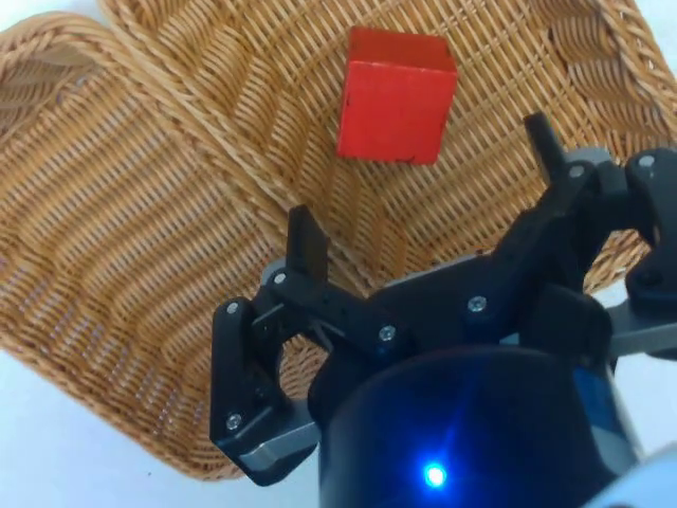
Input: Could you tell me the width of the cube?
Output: 5.2 centimetres
